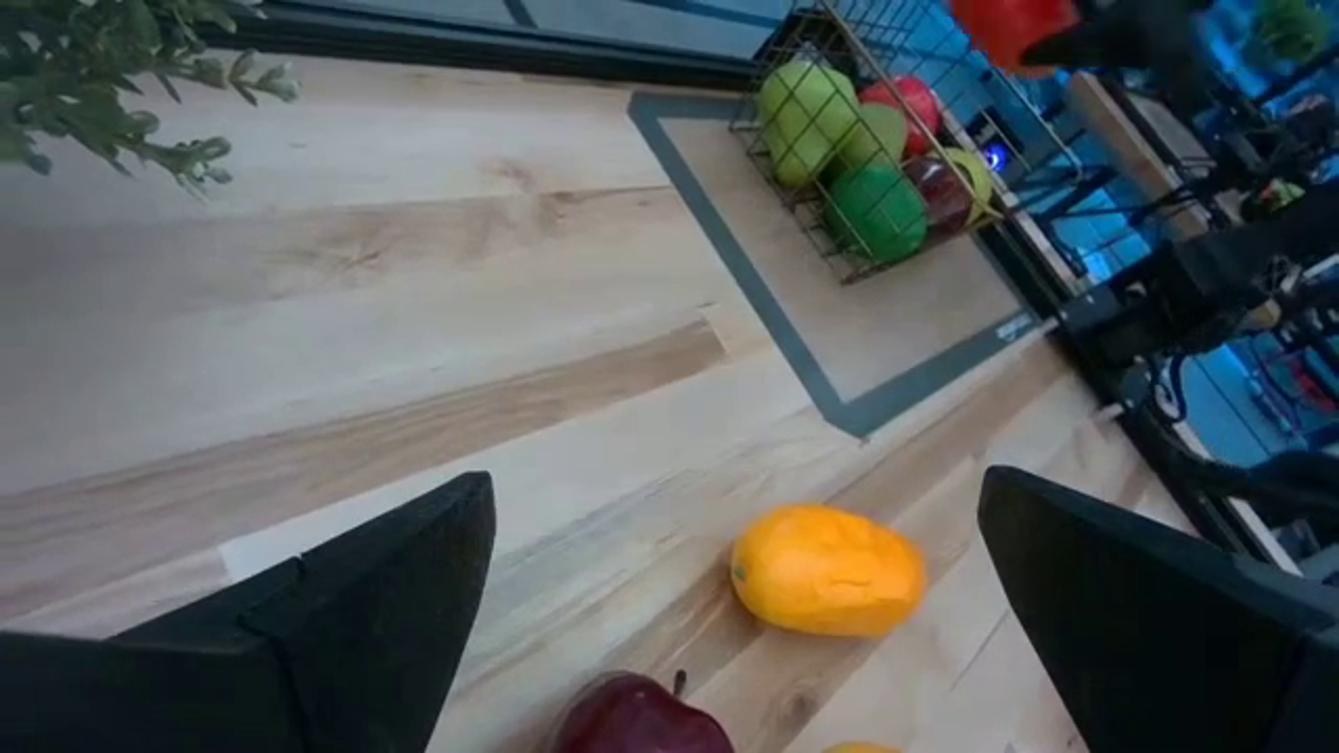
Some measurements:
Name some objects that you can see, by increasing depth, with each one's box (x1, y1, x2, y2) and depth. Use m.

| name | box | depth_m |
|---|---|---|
| yellow fruit | [730, 504, 927, 636] | 0.300 |
| green apple | [757, 61, 858, 142] | 0.494 |
| yellow fruit | [944, 149, 994, 224] | 0.616 |

